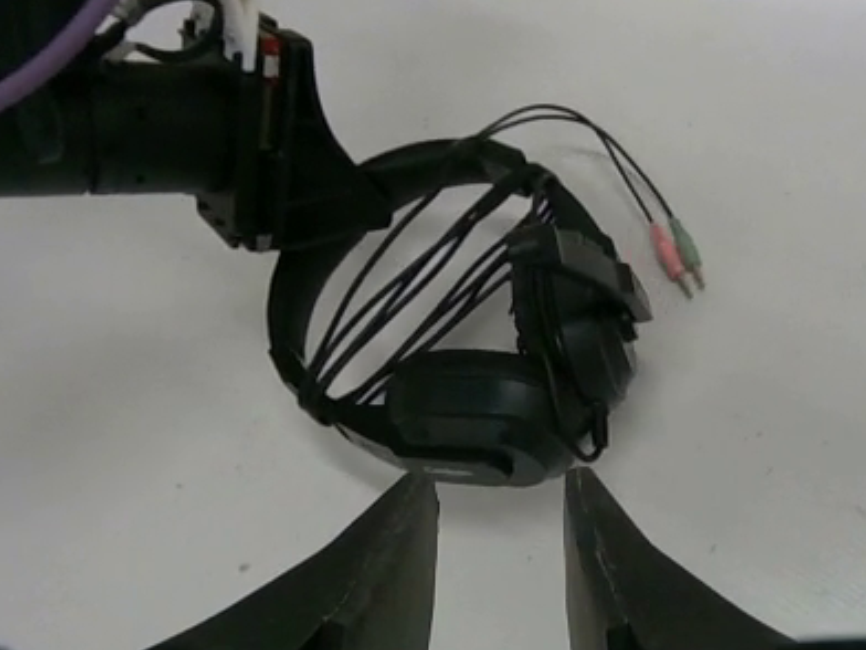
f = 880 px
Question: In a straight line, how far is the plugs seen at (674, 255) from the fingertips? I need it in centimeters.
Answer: About 33.4 cm.

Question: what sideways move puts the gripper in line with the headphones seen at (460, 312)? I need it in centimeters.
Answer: Estimate: 2.9 cm to the left.

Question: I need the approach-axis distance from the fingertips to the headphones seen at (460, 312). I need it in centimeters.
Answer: 23.4 cm more.

